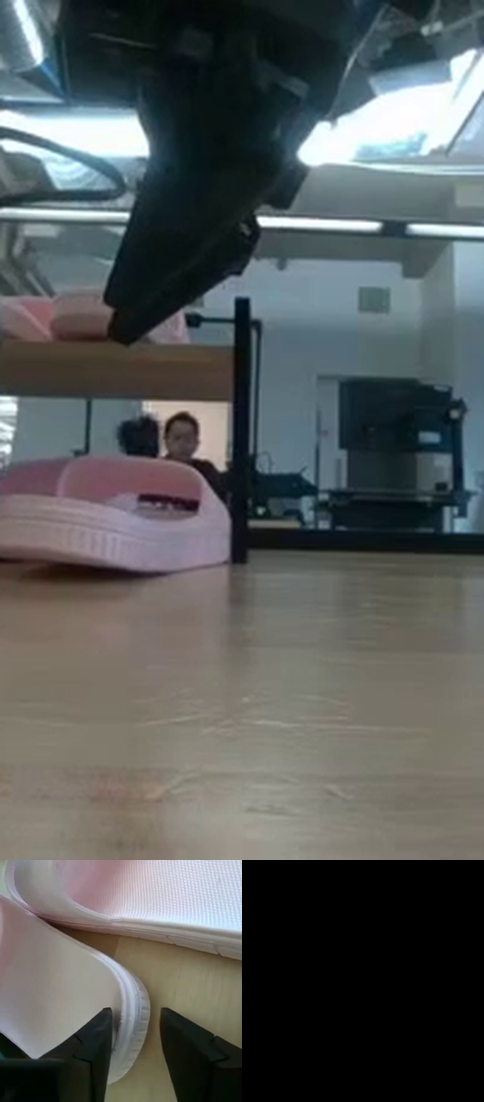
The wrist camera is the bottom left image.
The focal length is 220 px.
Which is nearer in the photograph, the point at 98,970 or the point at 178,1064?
the point at 178,1064

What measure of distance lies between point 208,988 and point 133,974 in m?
0.042

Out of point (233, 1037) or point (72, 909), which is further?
point (72, 909)

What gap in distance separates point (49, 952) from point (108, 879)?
6.9 centimetres

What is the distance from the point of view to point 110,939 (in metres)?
0.158

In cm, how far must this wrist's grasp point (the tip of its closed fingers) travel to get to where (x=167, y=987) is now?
3.2

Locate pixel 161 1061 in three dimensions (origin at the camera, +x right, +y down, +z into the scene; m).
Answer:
(0.022, 0.044, 0.119)

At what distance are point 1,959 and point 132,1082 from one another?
15.1 cm

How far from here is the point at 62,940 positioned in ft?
0.508

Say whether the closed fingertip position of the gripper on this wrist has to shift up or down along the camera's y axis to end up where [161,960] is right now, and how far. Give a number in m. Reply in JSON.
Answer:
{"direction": "up", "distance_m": 0.033}

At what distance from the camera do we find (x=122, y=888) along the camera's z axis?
0.492 feet

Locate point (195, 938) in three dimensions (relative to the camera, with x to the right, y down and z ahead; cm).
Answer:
(3.7, -2.1, 11.0)

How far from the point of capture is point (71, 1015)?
143mm

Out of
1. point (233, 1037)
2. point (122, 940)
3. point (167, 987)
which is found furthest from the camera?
point (122, 940)

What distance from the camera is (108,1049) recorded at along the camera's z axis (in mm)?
93

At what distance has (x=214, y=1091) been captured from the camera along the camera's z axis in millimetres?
61

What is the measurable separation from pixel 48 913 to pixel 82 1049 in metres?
0.127

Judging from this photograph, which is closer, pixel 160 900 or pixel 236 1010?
pixel 236 1010

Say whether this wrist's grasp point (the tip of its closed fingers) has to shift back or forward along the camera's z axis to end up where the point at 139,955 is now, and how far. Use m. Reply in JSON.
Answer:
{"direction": "forward", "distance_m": 0.033}

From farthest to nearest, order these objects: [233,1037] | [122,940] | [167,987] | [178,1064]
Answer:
[122,940] > [167,987] > [233,1037] > [178,1064]

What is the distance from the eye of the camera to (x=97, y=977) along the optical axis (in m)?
0.133

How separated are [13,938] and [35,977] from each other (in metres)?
0.045

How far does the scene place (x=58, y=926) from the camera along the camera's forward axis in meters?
0.182

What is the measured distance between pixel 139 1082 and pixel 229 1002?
6.4 centimetres

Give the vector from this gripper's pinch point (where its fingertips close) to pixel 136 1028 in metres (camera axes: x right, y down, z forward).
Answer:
(0.002, 0.004, 0.004)

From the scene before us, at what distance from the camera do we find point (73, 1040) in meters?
0.072

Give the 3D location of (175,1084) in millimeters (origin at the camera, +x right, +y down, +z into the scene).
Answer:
(22, 41, 87)
